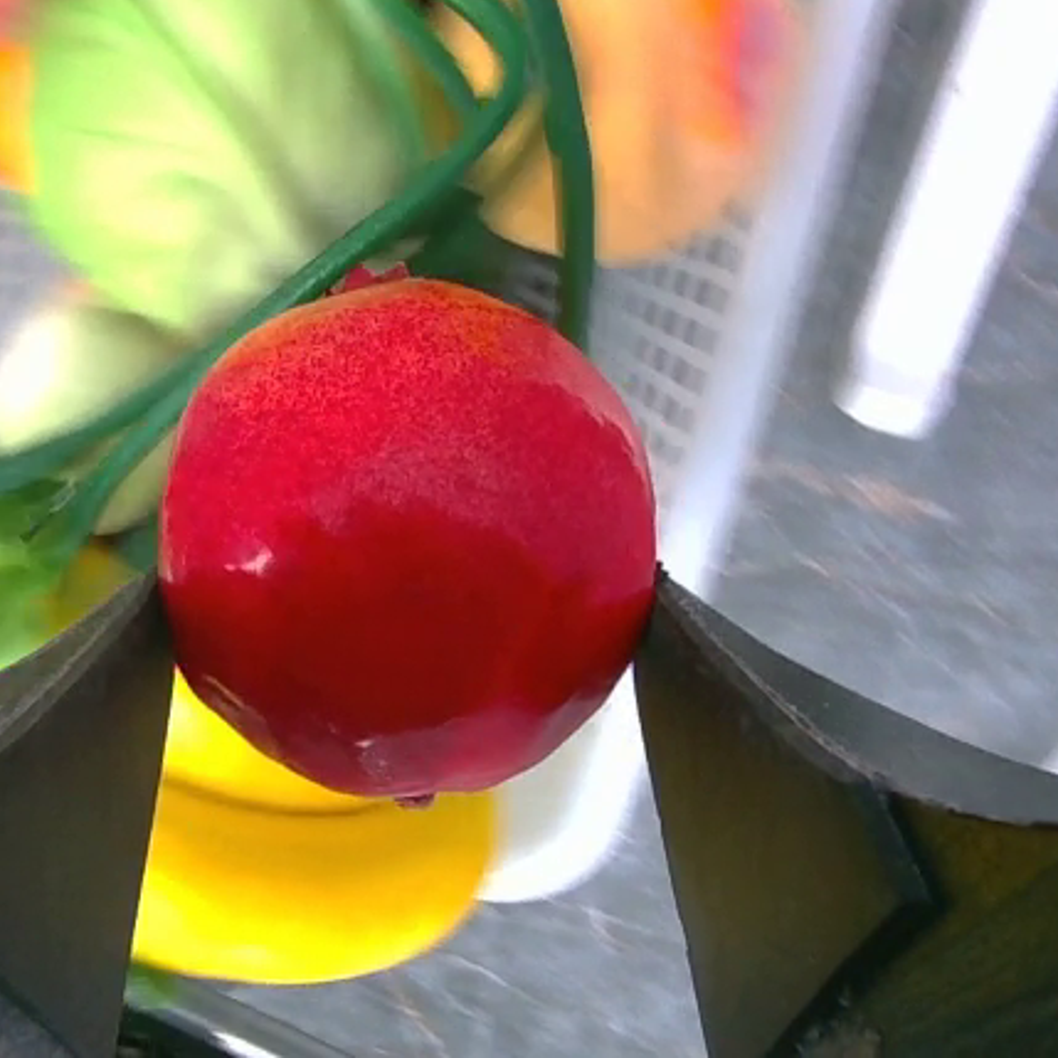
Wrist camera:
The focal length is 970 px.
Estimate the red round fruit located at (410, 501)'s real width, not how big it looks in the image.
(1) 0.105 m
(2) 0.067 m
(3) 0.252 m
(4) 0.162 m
(2) 0.067 m
